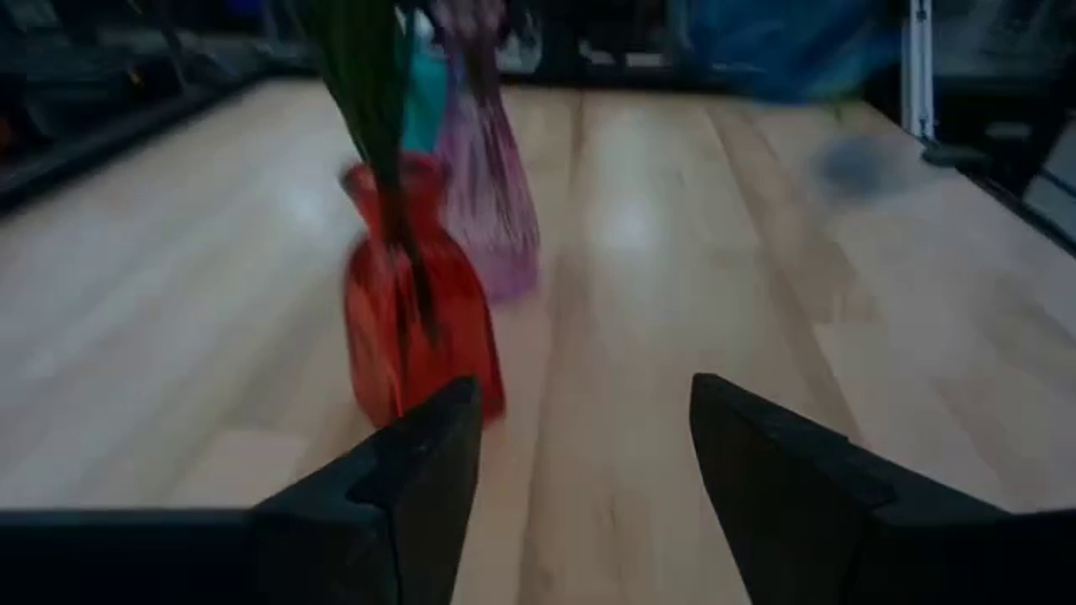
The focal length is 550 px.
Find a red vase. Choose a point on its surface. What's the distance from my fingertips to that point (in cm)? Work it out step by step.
Where the fingertips would meet: pixel (592, 402), depth ≈ 11.0 cm
Red vase: pixel (412, 347), depth ≈ 19.9 cm
Ahead = object depth - fingertip depth = 19.9 - 11.0 = 8.9 cm
Right of the fingertips ≈ -5.7 cm
Down from the fingertips ≈ -0.5 cm
Distance = √(ahead² + right² + down²) = √(8.9² + (-5.7)² + (-0.5)²) = 10.6 cm
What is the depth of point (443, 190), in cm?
18.5
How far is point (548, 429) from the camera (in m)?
0.24
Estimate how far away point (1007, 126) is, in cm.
61.8
